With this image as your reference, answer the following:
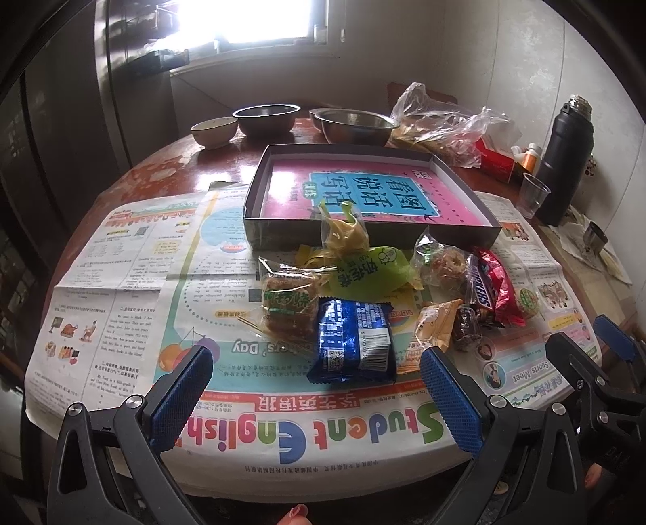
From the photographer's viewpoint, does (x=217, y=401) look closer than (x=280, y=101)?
Yes

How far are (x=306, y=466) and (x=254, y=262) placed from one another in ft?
0.61

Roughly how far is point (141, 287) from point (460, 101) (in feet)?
4.98

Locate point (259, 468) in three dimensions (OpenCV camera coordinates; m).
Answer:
(-0.038, 0.123, 0.121)

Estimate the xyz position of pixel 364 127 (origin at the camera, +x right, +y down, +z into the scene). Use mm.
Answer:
(81, -258, 372)

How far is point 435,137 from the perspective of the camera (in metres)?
0.38

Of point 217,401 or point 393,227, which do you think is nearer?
point 217,401

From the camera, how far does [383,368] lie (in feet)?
0.52

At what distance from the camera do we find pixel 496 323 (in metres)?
0.19

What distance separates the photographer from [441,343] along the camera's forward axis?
165mm

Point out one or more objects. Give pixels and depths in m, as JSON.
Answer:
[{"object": "shallow box", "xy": [464, 232], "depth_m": 0.243}]

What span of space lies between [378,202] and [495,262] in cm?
16.3

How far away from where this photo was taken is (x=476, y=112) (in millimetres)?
847

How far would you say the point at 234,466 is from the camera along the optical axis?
0.12 meters

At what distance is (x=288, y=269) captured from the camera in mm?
195

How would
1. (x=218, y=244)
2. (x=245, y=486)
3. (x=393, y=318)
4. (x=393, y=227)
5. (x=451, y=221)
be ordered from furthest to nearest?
(x=451, y=221)
(x=218, y=244)
(x=393, y=227)
(x=393, y=318)
(x=245, y=486)

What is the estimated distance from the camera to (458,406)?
0.07m

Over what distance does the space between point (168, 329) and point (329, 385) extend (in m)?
0.14
